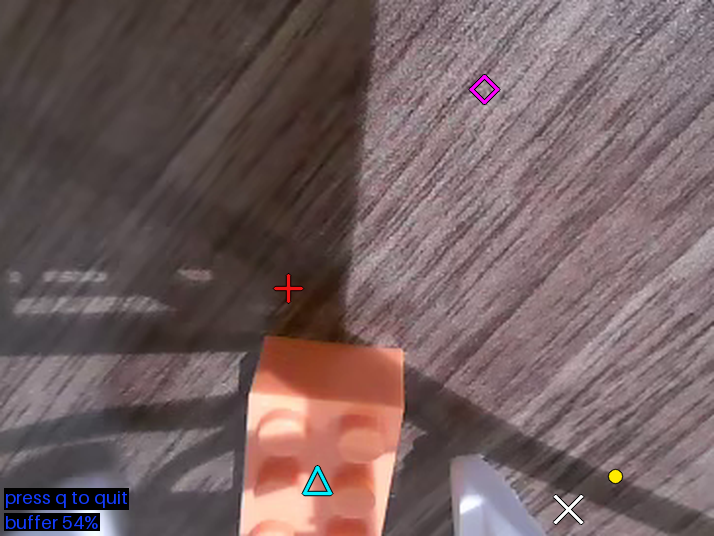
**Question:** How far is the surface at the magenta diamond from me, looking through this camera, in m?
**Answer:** Roughly 0.075 m from the viewpoint.

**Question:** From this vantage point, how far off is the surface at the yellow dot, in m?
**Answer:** Around 0.099 m.

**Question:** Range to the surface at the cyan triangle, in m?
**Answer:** Close to 0.085 m.

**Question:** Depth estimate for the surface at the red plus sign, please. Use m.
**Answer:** Estimated at 0.087 m.

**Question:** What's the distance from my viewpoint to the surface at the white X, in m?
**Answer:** Approximately 0.102 m.

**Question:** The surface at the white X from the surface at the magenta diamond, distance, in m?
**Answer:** Around 0.064 m, point to point.

